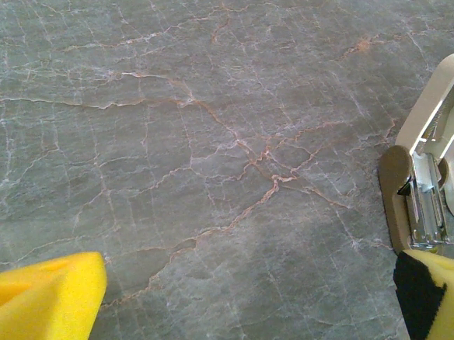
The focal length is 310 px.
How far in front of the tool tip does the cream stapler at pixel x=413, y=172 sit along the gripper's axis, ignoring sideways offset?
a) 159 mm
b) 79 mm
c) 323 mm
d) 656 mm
b
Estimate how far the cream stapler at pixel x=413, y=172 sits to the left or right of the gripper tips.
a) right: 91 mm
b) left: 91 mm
a
